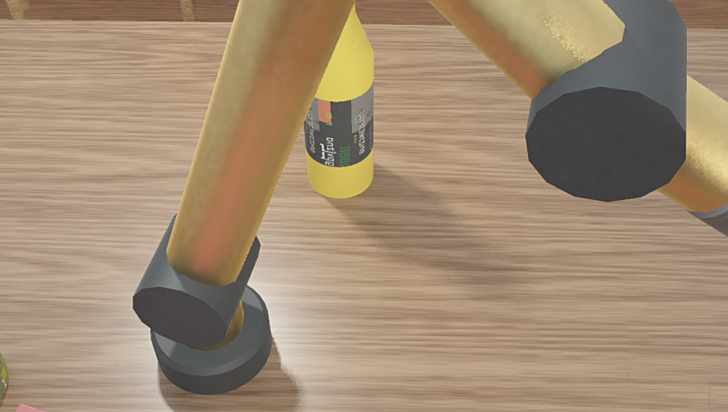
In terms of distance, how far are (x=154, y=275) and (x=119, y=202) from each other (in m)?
0.22

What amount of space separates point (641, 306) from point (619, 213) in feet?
0.33

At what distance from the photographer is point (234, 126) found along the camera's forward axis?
1.540ft

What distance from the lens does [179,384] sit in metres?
0.66

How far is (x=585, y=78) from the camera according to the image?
0.37 m

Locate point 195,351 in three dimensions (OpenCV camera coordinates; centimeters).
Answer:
(-12.3, 10.6, 65.2)

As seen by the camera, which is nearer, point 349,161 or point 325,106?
point 325,106

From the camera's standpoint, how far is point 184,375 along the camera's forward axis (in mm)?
648

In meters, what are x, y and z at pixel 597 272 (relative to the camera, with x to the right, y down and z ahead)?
(0.193, 0.055, 0.742)

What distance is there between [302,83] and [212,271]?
18.0 cm

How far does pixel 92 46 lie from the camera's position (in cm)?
94.2

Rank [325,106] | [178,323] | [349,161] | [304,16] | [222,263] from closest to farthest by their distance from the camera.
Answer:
[304,16]
[222,263]
[178,323]
[325,106]
[349,161]

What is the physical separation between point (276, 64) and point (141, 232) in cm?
38.6

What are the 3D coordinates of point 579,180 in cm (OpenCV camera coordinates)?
(9.7, -1.1, 40.3)

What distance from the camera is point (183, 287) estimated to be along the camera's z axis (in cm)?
58.0

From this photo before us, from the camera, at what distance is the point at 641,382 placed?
26.51 inches

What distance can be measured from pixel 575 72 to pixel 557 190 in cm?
43.9

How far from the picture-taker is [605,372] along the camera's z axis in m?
0.68

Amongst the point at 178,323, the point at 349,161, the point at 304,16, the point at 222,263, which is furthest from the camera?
the point at 349,161

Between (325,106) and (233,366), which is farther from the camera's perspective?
(325,106)

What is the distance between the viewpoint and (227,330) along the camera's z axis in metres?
0.60

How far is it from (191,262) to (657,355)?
364 mm

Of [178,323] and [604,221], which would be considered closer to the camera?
[178,323]
